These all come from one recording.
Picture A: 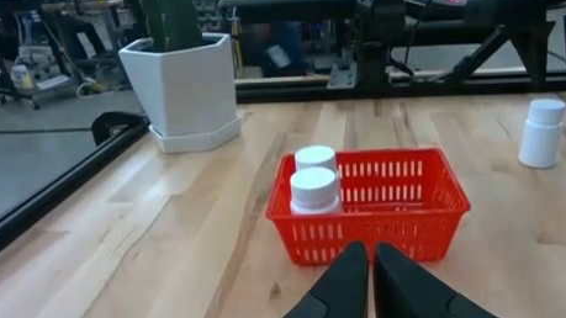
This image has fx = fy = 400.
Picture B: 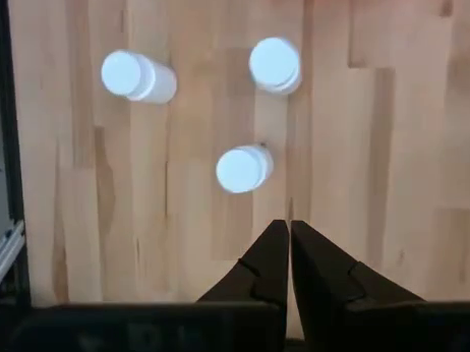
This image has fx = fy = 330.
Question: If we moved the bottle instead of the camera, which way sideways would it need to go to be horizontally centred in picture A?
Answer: left

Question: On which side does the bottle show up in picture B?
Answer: left

